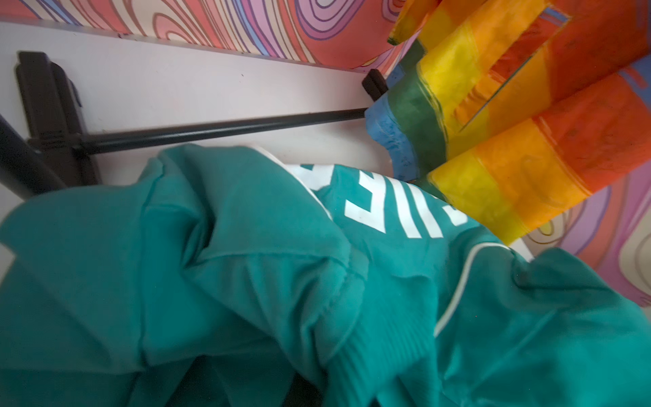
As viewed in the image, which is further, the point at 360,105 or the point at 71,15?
the point at 360,105

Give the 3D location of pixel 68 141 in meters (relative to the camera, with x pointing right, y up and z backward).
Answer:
(-0.253, 0.054, -0.222)

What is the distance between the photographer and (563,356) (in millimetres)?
110

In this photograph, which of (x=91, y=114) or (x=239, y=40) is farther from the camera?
(x=239, y=40)

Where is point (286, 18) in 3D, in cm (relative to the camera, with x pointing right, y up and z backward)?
(-8.2, 34.4, -45.7)

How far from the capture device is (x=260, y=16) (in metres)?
0.435

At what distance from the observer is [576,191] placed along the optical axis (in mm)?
216

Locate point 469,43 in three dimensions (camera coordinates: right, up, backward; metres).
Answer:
(0.156, 0.160, -0.248)

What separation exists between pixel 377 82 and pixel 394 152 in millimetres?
253

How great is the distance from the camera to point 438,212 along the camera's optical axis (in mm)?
198

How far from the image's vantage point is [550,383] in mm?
109

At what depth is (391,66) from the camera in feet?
2.260

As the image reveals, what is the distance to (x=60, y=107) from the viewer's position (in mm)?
233

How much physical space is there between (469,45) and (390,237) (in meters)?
0.233

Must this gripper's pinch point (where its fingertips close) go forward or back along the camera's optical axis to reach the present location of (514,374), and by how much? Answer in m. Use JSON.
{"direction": "forward", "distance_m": 0.022}

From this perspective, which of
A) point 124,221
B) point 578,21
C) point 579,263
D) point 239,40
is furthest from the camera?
point 239,40

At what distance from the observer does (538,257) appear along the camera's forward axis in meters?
0.145

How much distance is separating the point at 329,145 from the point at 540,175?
30.2cm

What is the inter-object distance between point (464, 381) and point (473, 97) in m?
0.286

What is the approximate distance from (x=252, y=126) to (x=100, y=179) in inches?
7.52

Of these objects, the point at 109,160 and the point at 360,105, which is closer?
the point at 109,160

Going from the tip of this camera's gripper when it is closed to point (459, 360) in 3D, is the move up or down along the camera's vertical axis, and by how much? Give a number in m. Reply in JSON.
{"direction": "down", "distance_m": 0.035}

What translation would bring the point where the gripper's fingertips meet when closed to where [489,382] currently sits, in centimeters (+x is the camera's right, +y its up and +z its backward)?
(8.7, -4.1, -2.6)

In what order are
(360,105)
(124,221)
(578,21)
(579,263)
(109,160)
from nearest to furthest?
(124,221)
(579,263)
(578,21)
(109,160)
(360,105)

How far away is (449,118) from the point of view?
1.024 feet

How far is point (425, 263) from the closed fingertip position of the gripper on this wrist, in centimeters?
9.4

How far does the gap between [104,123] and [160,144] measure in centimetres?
6.7
